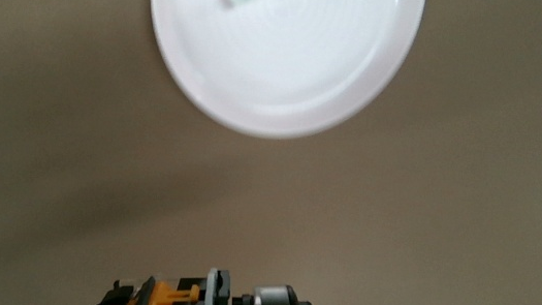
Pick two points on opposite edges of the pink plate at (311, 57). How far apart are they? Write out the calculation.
Actual size ≈ 18.4 cm
Opposite edges: (154, 30), (417, 30)
Size in the image = 417 − 154 = 263 px
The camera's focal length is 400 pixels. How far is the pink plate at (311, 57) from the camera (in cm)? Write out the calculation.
Distance from the camera = focal length × actual size / size in the image = 400 × 18.4 / 263 = 28.0 cm
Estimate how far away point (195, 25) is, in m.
0.272
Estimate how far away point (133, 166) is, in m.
0.315
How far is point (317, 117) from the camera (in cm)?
30.7
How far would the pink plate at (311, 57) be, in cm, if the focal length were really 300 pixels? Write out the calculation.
Distance from the camera = focal length × actual size / size in the image = 300 × 18.4 / 263 = 21.0 cm
